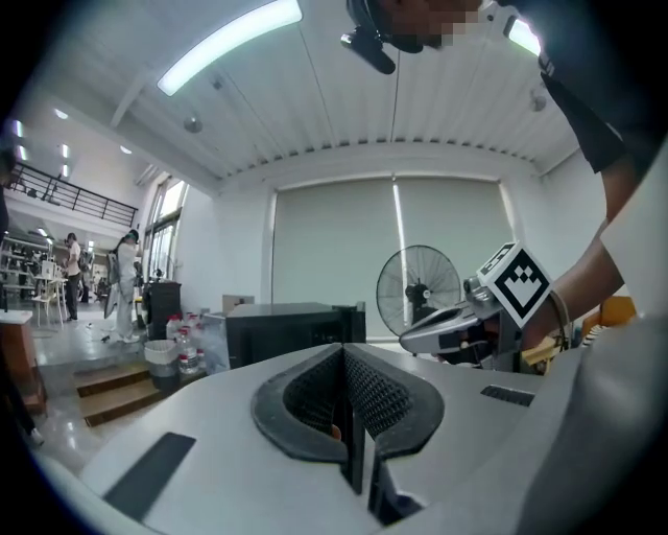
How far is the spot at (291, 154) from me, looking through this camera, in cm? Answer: 209.4 cm.
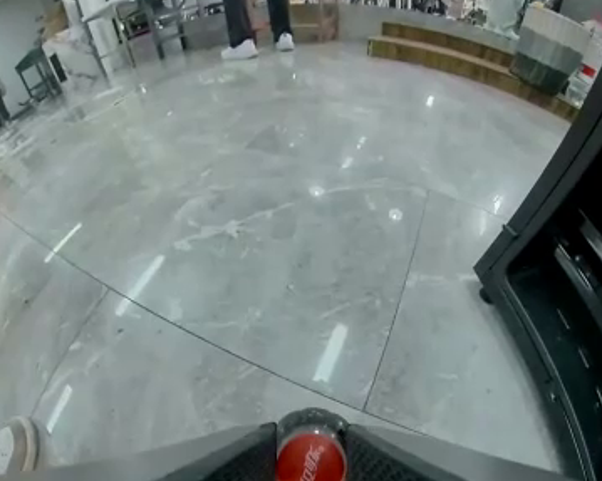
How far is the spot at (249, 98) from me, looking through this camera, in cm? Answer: 87.5 cm.
